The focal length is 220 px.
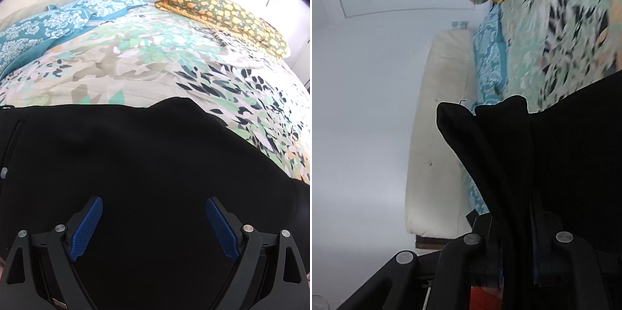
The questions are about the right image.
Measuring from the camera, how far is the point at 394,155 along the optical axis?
1540 mm

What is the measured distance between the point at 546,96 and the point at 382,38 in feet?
6.972

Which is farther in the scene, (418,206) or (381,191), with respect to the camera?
(381,191)

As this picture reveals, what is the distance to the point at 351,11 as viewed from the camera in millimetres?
2055

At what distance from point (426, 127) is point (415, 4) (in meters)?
1.743

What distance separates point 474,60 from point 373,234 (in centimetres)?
147.8

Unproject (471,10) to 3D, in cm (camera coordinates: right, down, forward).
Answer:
(-3.2, -167.6, 218.7)

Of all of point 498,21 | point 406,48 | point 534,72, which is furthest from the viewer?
point 406,48

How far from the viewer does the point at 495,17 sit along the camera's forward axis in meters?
1.231

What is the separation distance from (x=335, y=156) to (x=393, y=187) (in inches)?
23.19

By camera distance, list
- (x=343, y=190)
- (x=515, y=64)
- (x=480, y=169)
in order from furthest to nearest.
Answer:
(x=343, y=190), (x=515, y=64), (x=480, y=169)

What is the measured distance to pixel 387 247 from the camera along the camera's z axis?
1.357 m

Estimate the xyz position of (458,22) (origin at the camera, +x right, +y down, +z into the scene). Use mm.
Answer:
(-152, -1363, 1993)

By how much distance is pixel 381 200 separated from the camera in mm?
1437

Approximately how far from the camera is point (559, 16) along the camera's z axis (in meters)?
0.384

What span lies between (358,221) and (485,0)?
1617 mm

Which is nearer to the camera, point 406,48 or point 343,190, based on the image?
point 343,190

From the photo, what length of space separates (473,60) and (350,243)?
1.673 metres

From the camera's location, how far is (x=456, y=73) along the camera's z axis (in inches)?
60.43

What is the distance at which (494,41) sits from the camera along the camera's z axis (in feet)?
3.846

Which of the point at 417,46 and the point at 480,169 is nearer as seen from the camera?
the point at 480,169

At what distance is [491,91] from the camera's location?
42.92 inches

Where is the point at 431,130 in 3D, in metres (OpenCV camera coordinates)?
(-0.224, -0.149, 1.376)
